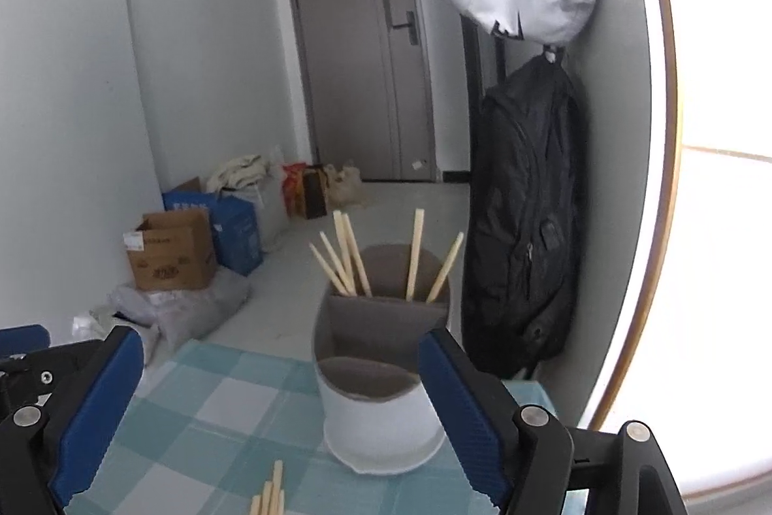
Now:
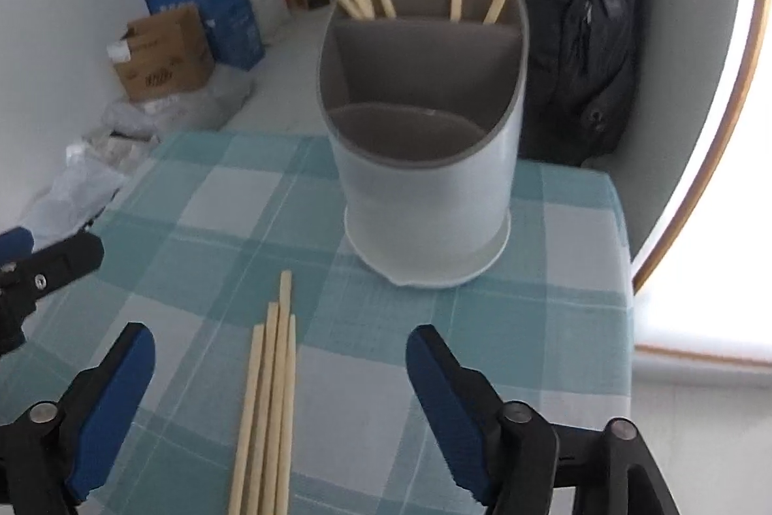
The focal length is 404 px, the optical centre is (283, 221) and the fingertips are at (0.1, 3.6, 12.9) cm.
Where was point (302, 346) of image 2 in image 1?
[288, 510]
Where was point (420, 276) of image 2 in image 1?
[376, 467]
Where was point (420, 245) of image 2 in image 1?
[376, 446]
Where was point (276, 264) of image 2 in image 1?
[271, 455]
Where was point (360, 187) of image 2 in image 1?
[335, 407]
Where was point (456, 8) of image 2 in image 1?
[411, 289]
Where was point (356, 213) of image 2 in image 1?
[332, 424]
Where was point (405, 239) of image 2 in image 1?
[365, 443]
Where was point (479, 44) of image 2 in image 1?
[422, 319]
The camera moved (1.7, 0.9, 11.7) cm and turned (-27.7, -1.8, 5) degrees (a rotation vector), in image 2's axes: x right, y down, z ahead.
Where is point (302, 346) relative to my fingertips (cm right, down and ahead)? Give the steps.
Same point in image 1: (288, 510)
Lens distortion: too large to triangulate
Estimated depth ≈ 23.8 cm
Right of the camera ≈ 1.1 cm
Down from the camera ≈ 7.6 cm
From the fingertips = (right, down, depth) − fingertips = (1.1, 7.6, 23.8) − (0.1, 3.6, 12.9) = (1.0, 4.0, 10.9) cm
Between the fingers? no
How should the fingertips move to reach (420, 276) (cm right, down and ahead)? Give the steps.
Same point in image 1: (376, 467)
Lens distortion: too large to triangulate
Estimated depth ≈ 23.0 cm
Right of the camera ≈ 8.2 cm
Down from the camera ≈ 3.2 cm
From the fingertips = (right, down, depth) − fingertips = (8.2, 3.2, 23.0) − (0.1, 3.6, 12.9) = (8.1, -0.4, 10.1) cm
Between the fingers? no
